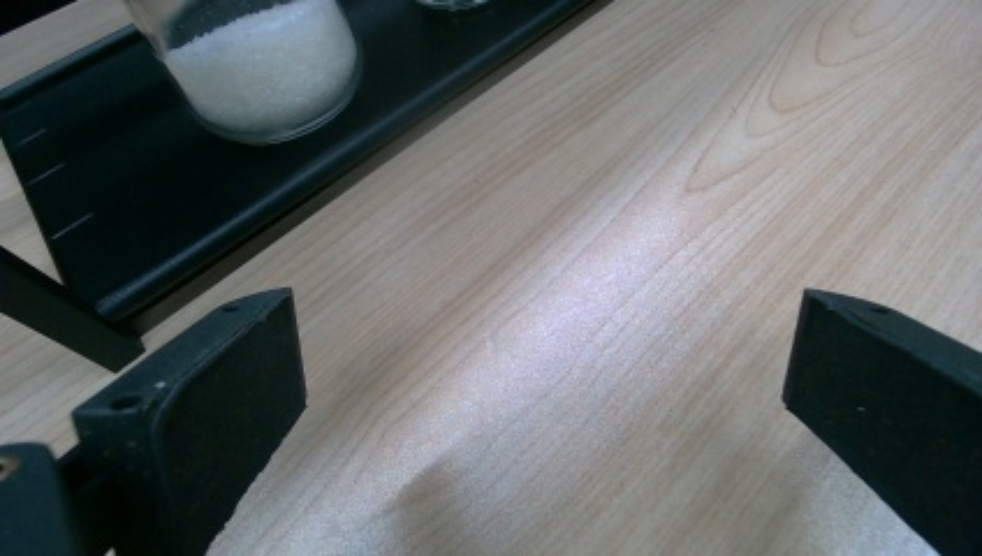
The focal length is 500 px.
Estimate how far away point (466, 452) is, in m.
0.113
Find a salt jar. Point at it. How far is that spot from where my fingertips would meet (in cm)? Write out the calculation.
Where the fingertips would meet: at (537, 307), depth ≈ 11.2 cm
Salt jar: at (258, 56), depth ≈ 15.4 cm
Ahead = object depth − fingertip depth = 15.4 − 11.2 = 4.2 cm
Right of the fingertips ≈ -8.2 cm
Down from the fingertips ≈ -7.5 cm
Distance = √(ahead² + right² + down²) = √(4.2² + (-8.2)² + (-7.5)²) = 11.9 cm
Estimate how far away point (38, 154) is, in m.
0.210
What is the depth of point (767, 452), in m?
0.101
